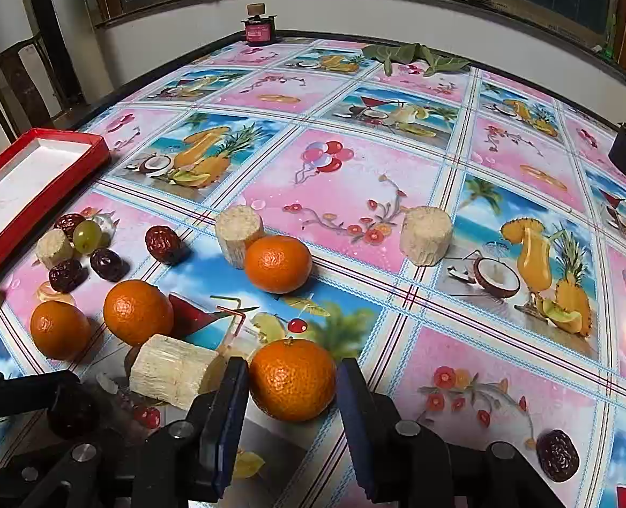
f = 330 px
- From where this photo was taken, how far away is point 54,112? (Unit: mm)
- Depth: 1278 mm.
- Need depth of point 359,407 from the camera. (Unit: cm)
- I'd estimate 8.7 cm.
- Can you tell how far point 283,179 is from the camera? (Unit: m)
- I'd say 0.244 m.
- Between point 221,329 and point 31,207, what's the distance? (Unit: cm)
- I'd say 21.2 cm.
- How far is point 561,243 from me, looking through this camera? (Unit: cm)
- It's about 20.3 cm away.
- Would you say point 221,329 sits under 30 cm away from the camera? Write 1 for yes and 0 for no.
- 1
